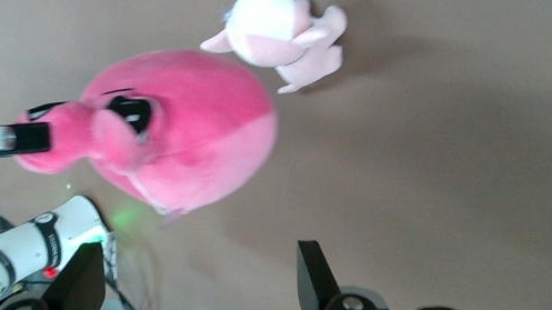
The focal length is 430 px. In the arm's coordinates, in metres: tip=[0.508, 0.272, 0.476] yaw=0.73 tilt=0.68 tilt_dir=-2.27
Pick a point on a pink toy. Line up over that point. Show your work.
Pink toy: at (214, 137)
Where the gripper would land: (456, 82)
Gap right in the image ≈ -0.139 m
Gap up in the image ≈ -0.020 m
Image right, in the arm's axes = (cos(yaw), sin(yaw)) = (cos(0.73), sin(0.73)) = (0.745, 0.667)
Image up, in the arm's axes = (-sin(yaw), cos(yaw)) = (-0.667, 0.745)
Move = gap right × image right + gap up × image up = -0.139 × (0.745, 0.667) + (-0.020) × (-0.667, 0.745) = (-0.090, -0.108) m
Goal = tip + move = (0.508, 0.272) + (-0.090, -0.108) = (0.418, 0.164) m
Distance to move = √((-0.090)² + (-0.108)²) = 0.141 m
Lined up to begin with (within 0.02 m)? 0.141 ≥ 0.02, so no
